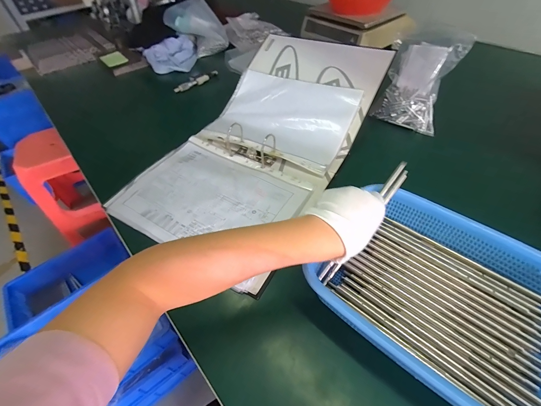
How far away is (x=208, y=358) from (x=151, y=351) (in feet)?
1.75

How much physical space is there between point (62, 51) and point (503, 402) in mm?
1419

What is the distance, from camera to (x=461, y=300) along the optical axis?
0.32m

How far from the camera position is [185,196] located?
0.48m

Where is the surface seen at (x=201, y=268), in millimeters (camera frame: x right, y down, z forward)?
(-64, 61, 247)

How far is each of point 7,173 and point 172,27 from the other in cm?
105.1

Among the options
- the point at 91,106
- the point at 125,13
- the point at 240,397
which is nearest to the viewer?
the point at 240,397

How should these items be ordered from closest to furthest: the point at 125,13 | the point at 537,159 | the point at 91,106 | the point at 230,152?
the point at 230,152
the point at 537,159
the point at 91,106
the point at 125,13

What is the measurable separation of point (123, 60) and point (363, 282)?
977mm

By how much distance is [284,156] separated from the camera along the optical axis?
1.744ft

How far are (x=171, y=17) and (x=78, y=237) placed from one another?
96.2cm

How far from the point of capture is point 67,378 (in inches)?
6.46

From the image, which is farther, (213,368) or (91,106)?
(91,106)

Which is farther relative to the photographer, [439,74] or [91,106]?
[91,106]

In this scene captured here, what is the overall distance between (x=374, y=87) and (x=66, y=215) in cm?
126.1

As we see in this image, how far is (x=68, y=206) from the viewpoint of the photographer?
4.536ft

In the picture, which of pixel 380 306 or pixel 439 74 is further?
pixel 439 74

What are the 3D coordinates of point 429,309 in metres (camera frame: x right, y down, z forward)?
(0.190, 0.126, 0.317)

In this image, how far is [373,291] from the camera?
336 mm

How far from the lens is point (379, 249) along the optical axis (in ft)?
1.23

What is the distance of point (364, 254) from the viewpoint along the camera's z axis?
1.219 feet

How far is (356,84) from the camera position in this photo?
1.950 feet

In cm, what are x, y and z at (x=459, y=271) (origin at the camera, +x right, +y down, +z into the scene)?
(24.0, 8.7, 33.7)
